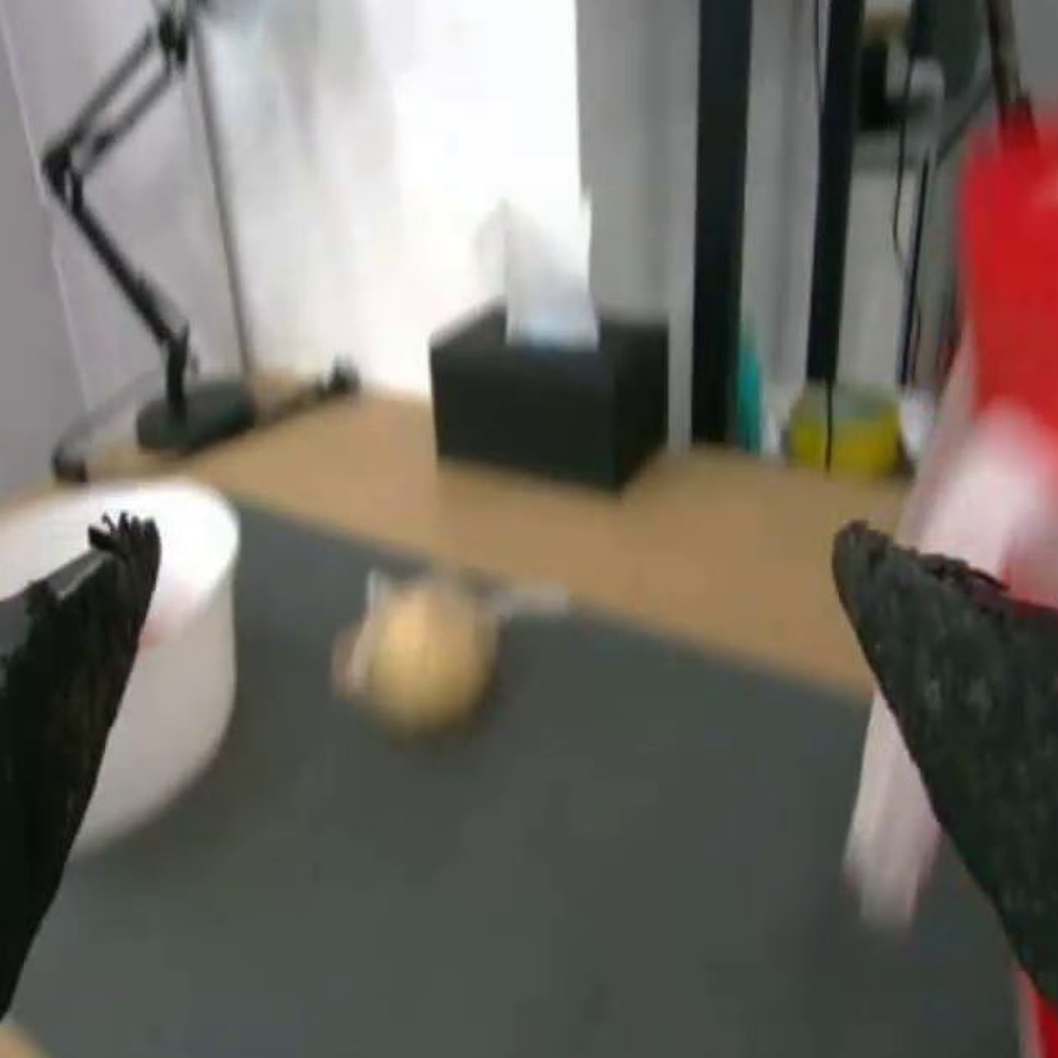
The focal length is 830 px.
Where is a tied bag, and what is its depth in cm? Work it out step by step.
Location: (418, 661)
Edge pixels: (359, 620), (490, 684)
Span in pixels = √((490 − 359)² + (684 − 620)²) = 146 px
Real span ≈ 9.2 cm
Depth = focal length × real span / span in pixels = 830 × 9.2 / 146 = 52.3 cm
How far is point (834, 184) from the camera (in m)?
1.238
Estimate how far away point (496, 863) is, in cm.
45.3
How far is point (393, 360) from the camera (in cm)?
104.6
